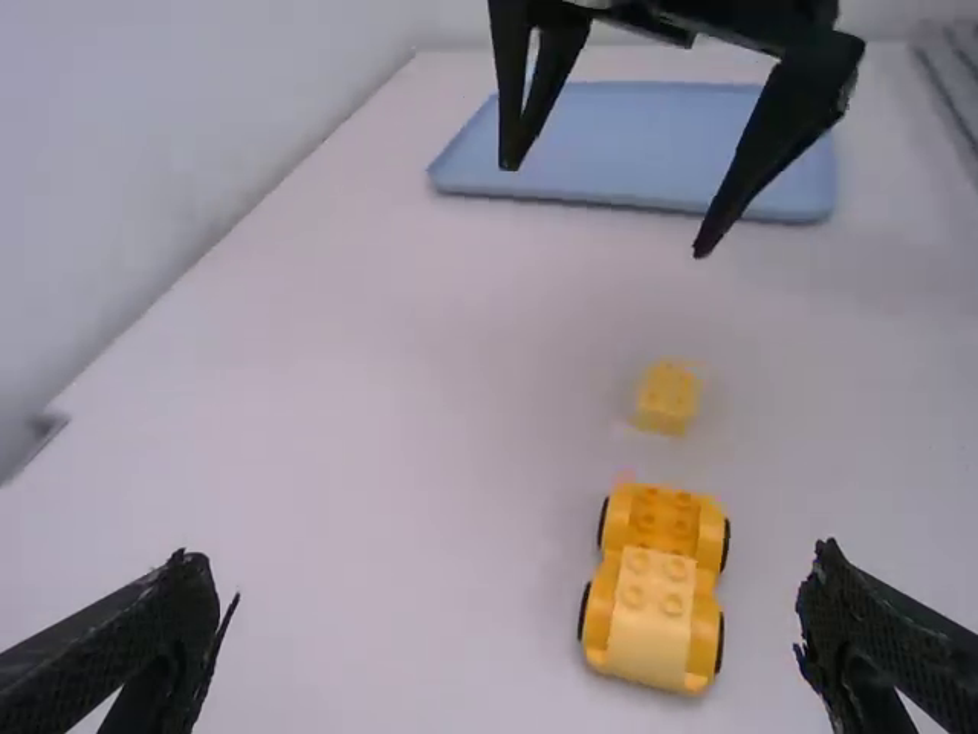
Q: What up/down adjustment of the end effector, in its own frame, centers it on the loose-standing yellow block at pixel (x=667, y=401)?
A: 9.6 cm down
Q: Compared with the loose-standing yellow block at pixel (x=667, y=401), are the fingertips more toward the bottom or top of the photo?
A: bottom
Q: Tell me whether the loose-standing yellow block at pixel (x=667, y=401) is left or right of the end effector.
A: right
